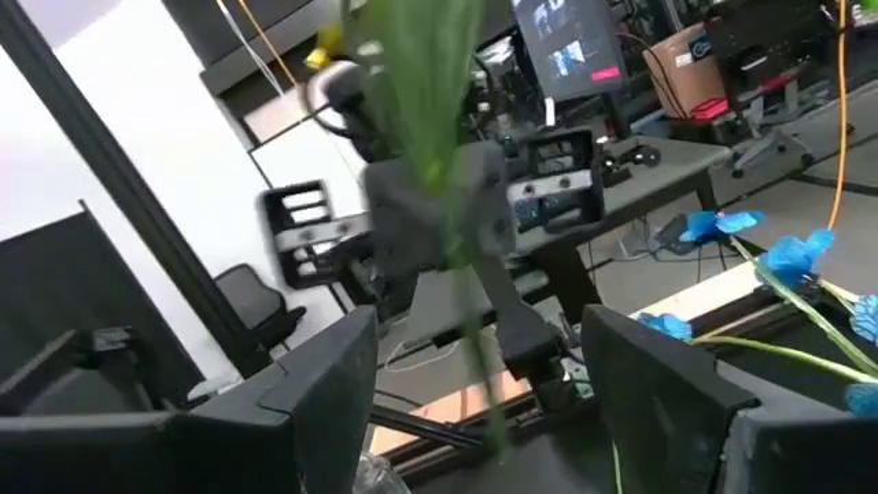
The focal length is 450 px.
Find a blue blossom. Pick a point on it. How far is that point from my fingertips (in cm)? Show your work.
Where the fingertips would meet: at (490, 323), depth: about 10.9 cm
Blue blossom: at (790, 258), depth: about 20.5 cm
Ahead = object depth - fingertip depth = 20.5 - 10.9 = 9.6 cm
Right of the fingertips: about 14.9 cm
Down from the fingertips: about -1.3 cm
Straight-line distance = sqrt(ahead^2 + right^2 + down^2) = sqrt(9.6^2 + 14.9^2 + (-1.3)^2) = 17.8 cm
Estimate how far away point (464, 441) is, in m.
0.64
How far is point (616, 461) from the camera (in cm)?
52.6
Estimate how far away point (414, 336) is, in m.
1.00
